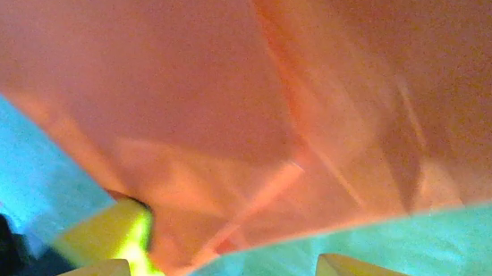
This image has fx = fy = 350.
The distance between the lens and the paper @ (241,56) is 9.2cm.
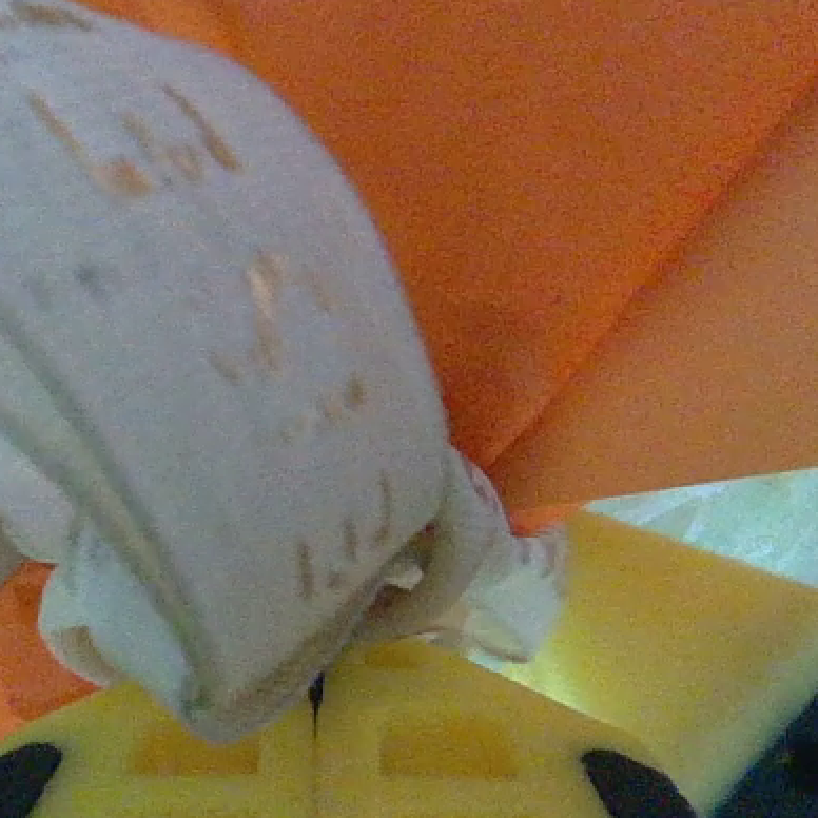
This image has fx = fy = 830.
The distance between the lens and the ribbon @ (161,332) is 5.2cm.
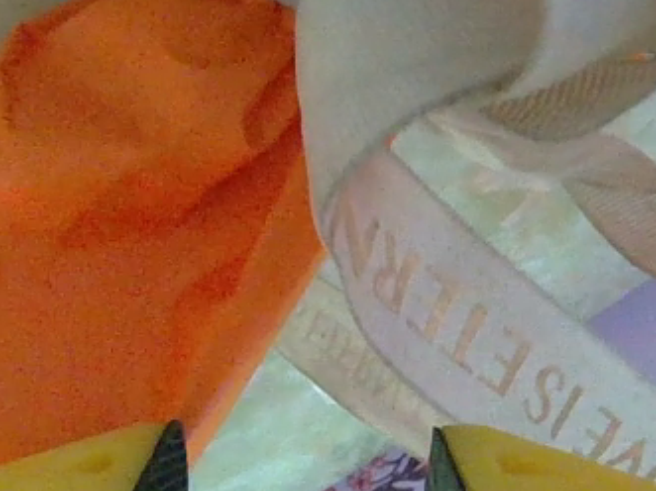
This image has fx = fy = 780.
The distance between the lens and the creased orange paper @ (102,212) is 10.0cm.
